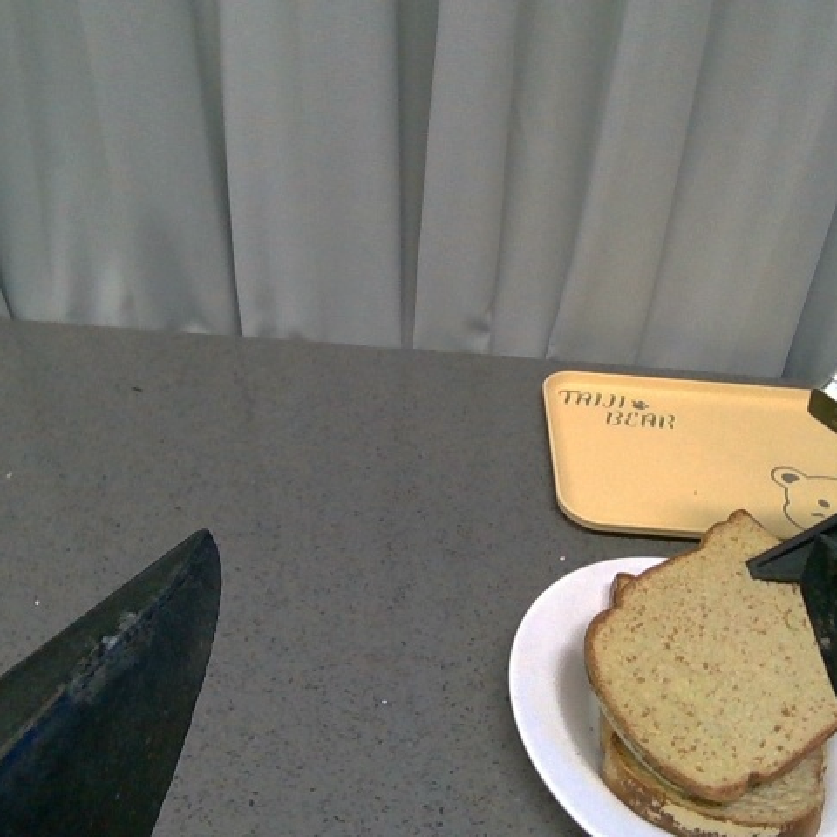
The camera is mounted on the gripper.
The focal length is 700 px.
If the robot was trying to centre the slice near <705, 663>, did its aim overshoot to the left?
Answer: yes
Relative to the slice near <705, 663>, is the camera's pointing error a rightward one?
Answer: no
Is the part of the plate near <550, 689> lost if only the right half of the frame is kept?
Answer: no
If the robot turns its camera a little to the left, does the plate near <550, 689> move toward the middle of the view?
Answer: no
